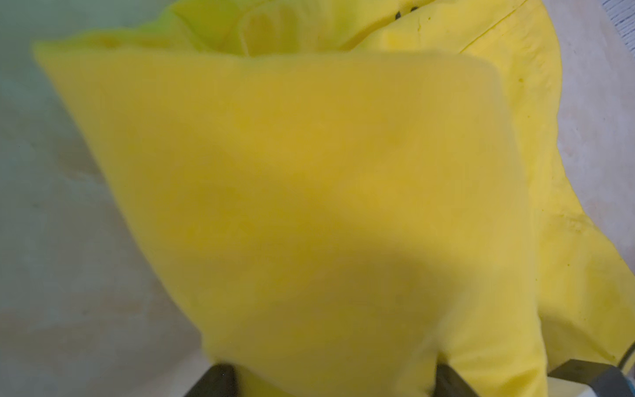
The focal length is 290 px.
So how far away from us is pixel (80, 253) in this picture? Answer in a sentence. The camera is 8.8 cm from pixel (80, 253).
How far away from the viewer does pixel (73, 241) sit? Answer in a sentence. It's about 8.8 cm away.
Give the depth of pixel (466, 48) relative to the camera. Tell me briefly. Around 15.8 cm.
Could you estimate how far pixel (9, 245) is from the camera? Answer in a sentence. Its depth is about 8.0 cm.
